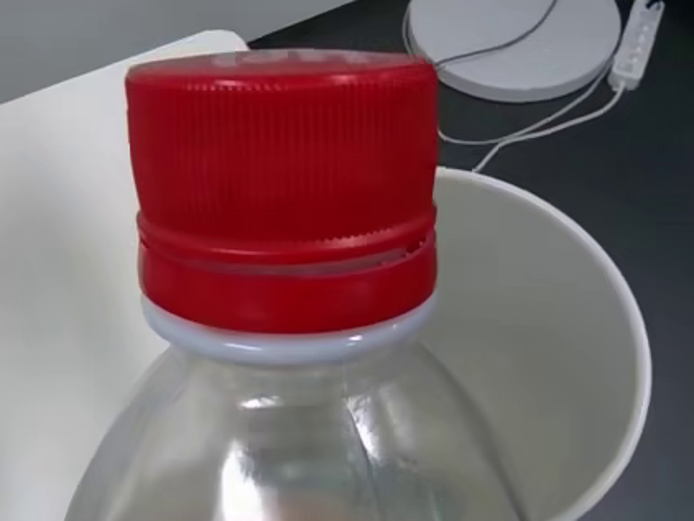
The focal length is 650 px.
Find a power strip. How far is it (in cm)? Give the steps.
Position in the image: (642, 30)
Edge pixels: (622, 40), (652, 50)
Apparent span = √((652 − 622)² + (50 − 40)²) = 32 px
True span ≈ 8.0 cm
Depth = focal length × true span ÷ apparent span = 650 × 8.0 ÷ 32 = 162.5 cm
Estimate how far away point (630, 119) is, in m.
1.617
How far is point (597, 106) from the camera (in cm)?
164.9
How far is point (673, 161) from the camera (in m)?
1.538
